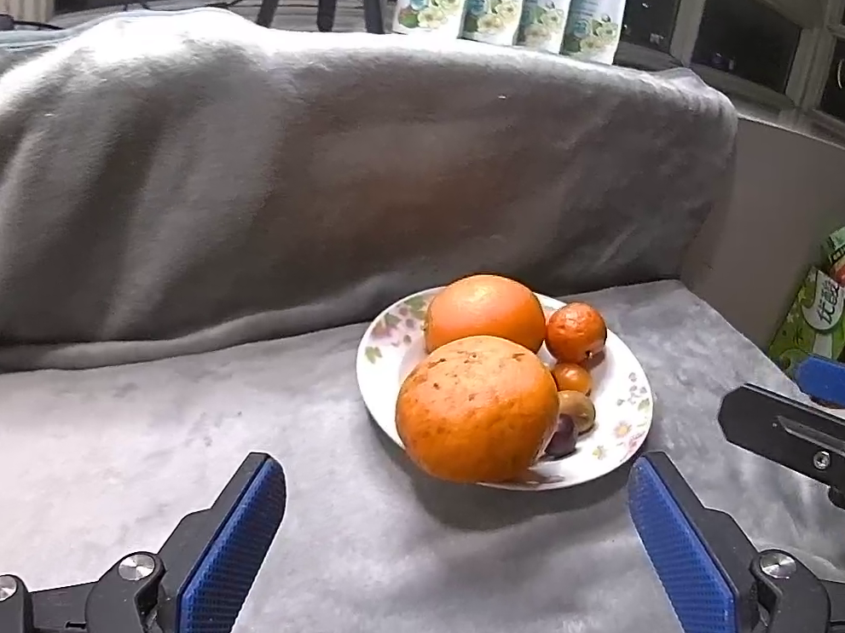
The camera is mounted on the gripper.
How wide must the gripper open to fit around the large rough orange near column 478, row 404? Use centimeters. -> 6.8
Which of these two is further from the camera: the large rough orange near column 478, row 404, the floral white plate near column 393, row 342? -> floral white plate
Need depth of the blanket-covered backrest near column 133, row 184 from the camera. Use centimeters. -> 25.8
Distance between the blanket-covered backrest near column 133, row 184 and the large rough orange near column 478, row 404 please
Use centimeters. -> 23.4
